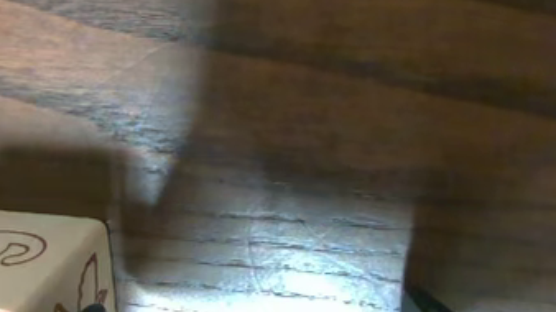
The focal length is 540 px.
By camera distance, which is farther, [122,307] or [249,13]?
[122,307]

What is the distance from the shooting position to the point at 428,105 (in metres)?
0.09

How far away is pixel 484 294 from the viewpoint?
97 mm

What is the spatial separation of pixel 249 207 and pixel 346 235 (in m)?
0.02

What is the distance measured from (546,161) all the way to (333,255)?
3.8 cm

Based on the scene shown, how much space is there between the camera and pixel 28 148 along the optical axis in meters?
0.10

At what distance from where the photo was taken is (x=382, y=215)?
94mm

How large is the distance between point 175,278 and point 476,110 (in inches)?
2.48

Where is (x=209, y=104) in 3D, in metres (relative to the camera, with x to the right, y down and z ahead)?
(-0.012, -0.009, 0.092)

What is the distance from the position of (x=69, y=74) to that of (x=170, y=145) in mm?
22

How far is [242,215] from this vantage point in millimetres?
98

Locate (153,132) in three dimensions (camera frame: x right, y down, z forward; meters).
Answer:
(-0.022, -0.004, 0.095)

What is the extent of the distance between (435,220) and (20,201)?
7.9 cm

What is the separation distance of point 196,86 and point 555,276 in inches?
2.72

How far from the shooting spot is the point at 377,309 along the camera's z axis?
0.10 metres

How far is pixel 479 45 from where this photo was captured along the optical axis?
83mm

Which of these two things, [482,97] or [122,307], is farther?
[122,307]

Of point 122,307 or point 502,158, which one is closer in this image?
point 502,158

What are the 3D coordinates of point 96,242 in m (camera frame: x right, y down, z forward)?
(-0.034, 0.016, 0.098)

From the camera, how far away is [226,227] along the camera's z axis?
0.10 metres

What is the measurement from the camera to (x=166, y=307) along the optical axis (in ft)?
0.35
